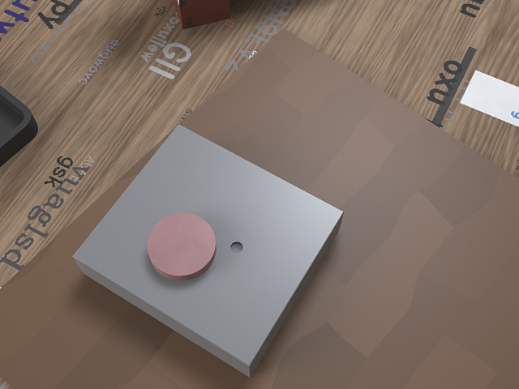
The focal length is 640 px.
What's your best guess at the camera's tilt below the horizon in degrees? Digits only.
62
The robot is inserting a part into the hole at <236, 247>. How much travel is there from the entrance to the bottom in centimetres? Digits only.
0.3
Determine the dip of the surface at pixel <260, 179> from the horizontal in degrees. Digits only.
0
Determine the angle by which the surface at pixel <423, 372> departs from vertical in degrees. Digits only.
90
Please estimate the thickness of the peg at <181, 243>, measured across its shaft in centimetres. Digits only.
4.3
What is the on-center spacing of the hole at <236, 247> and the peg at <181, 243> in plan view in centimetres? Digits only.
3.5
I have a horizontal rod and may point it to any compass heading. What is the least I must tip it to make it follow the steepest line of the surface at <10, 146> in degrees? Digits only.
89
